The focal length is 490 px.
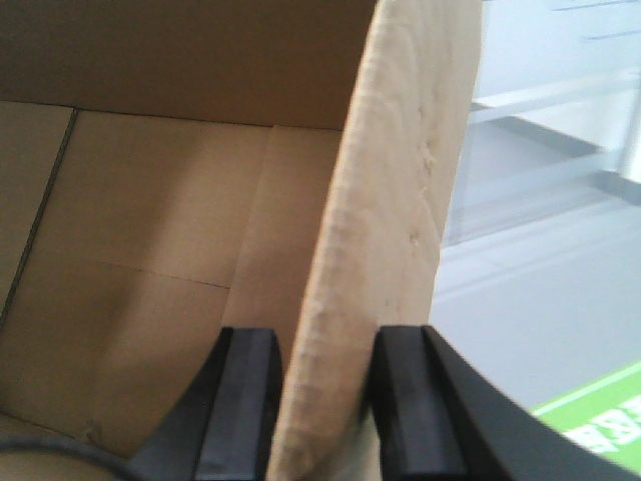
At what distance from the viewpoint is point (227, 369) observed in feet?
0.305

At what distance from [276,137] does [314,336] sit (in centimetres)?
31.0

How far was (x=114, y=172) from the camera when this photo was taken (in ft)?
1.329

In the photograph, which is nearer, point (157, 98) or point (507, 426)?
point (507, 426)

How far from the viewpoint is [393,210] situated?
117mm

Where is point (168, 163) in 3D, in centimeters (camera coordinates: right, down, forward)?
(-12.0, -4.8, 39.3)

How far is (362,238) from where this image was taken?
0.096 m

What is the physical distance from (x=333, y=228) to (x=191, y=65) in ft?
0.837

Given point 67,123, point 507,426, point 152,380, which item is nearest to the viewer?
point 507,426

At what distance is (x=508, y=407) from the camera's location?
0.078 m

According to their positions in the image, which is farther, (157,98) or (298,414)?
(157,98)

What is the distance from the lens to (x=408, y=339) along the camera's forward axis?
0.103 m

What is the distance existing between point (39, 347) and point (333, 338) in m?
0.371

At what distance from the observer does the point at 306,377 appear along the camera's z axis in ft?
0.266

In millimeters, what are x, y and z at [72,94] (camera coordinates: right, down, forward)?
(-197, -103, 397)

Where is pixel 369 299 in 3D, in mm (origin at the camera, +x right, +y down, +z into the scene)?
(11, 16, 104)

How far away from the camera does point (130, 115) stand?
1.355ft

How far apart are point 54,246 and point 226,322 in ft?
0.556

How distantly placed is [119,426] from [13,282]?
15.5 centimetres

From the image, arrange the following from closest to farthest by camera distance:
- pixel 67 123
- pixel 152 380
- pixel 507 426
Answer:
1. pixel 507 426
2. pixel 152 380
3. pixel 67 123

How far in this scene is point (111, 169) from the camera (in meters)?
0.407

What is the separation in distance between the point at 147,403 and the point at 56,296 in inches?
4.76

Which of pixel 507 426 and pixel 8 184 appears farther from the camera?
pixel 8 184
